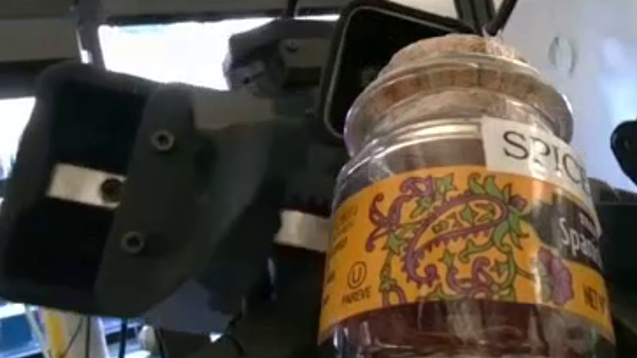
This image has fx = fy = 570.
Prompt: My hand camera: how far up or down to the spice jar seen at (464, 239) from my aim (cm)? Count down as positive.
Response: -2.4

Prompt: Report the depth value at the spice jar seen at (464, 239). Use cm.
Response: 7.3

